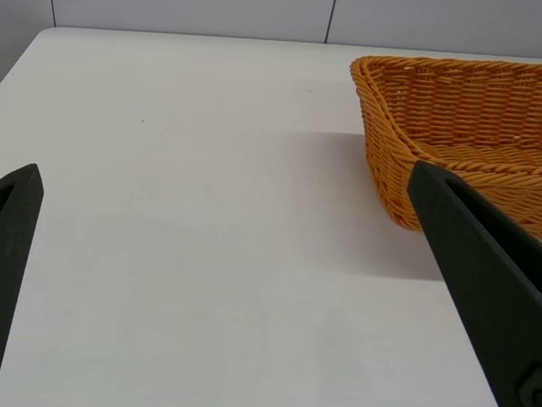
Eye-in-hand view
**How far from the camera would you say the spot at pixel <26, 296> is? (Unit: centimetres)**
Depth: 31.4 centimetres.

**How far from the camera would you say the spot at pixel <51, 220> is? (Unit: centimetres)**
Depth: 37.1 centimetres.

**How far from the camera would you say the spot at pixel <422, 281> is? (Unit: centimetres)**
Depth: 39.6 centimetres.

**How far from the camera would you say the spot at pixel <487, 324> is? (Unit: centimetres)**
Depth: 9.8 centimetres.

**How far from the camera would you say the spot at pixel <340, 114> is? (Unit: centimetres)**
Depth: 57.9 centimetres.

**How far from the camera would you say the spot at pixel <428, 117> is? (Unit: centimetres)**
Depth: 52.1 centimetres.

